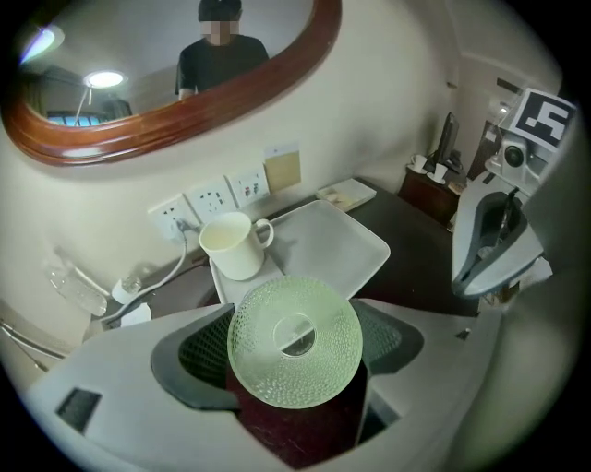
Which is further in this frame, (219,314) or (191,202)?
(191,202)

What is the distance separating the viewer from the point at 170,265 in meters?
0.29

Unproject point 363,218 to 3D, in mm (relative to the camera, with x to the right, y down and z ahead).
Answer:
(191, -36, 353)

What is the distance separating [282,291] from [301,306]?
1.8 cm

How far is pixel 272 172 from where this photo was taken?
0.34 metres

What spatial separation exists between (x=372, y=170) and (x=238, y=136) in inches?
23.85

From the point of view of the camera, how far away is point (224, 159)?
257 millimetres

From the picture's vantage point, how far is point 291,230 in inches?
12.63

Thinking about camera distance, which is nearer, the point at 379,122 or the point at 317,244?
the point at 317,244

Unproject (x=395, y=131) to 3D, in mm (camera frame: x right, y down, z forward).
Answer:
(514, -504, 510)

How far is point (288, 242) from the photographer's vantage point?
0.976 feet

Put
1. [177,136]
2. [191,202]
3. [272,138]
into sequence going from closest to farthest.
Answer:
[177,136]
[191,202]
[272,138]

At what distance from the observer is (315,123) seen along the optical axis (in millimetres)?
312

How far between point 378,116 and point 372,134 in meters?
0.08

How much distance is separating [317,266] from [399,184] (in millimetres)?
1109

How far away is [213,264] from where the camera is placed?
0.25 meters

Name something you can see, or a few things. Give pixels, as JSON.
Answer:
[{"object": "pale green textured glass cup", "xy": [294, 341]}]

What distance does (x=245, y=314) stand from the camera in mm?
85
